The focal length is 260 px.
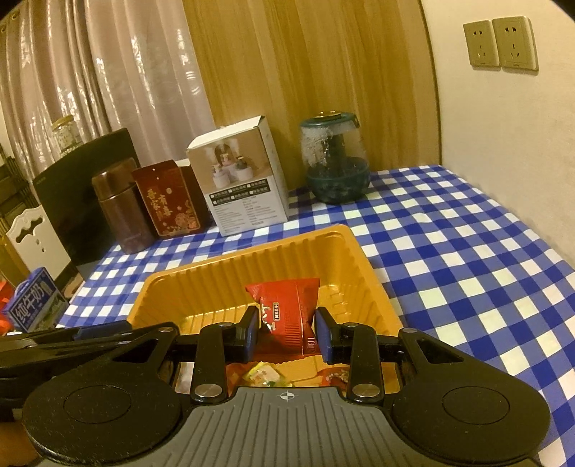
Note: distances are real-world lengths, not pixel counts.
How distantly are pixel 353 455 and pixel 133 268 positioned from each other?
1.807 feet

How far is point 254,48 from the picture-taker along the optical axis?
0.43 m

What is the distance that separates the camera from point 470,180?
0.47 m

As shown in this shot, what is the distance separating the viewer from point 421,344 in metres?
0.08

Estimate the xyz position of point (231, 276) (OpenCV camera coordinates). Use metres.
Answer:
(-0.068, 0.035, 0.326)

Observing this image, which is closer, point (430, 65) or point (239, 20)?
point (239, 20)

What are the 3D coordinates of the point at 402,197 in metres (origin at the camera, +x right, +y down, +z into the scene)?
(0.221, -0.096, 0.474)

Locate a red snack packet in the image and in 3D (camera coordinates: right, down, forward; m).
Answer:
[287, 309], at (0.000, 0.032, 0.136)

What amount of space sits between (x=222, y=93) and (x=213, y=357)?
55.1 centimetres

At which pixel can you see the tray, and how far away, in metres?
[323,237], 0.312 metres

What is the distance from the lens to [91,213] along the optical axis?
686 millimetres

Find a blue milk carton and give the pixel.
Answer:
(33, 305)

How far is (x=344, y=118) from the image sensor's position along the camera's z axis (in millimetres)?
425

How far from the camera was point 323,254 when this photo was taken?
0.32 meters

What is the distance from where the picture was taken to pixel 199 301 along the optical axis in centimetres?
33.8

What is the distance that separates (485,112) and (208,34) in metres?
0.56

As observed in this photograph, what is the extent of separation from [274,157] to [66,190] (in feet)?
2.30

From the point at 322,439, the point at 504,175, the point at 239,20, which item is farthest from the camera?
the point at 239,20

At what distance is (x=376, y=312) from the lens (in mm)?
206

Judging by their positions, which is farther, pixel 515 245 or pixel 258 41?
pixel 258 41
